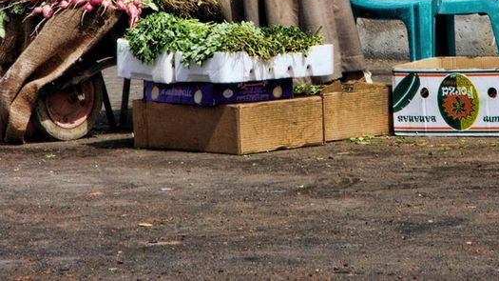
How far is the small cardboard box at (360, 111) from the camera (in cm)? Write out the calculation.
Opposite edges: (322, 111), (390, 111)
Physical span ~ 28.0 cm
Apparent span = 390 - 322 = 68 px
Focal length ~ 3820 px
Depth = focal length * physical span / apparent span = 3820 * 28.0 / 68 = 1572.9 cm
